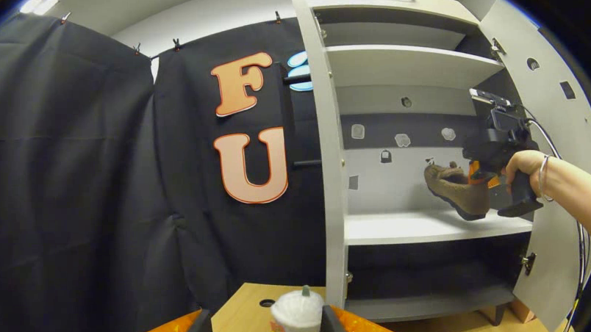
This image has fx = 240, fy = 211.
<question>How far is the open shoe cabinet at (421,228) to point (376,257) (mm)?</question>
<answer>It's about 280 mm.</answer>
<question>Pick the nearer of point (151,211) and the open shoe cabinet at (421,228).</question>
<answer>The open shoe cabinet at (421,228), it seems.</answer>
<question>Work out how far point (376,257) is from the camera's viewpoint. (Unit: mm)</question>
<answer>It's about 699 mm away.</answer>
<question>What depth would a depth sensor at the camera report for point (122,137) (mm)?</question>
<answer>The depth is 926 mm.</answer>
